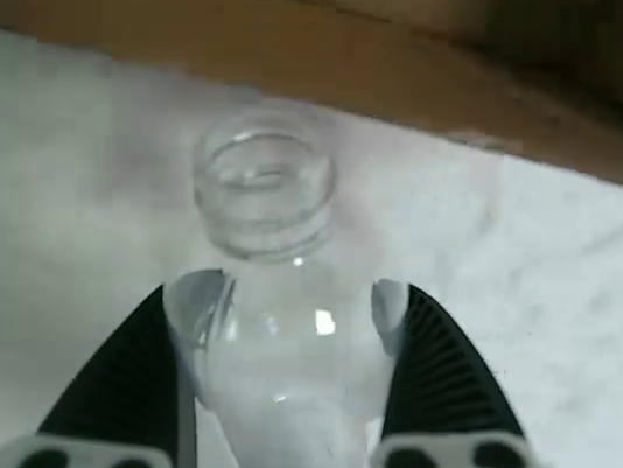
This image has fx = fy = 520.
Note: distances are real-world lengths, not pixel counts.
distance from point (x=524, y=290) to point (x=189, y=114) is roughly 0.10 m
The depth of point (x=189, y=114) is 0.13 m.
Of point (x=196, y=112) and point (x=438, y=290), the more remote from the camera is point (x=438, y=290).
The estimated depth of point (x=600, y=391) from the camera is 0.17 m.
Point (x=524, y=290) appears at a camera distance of 0.15 m.
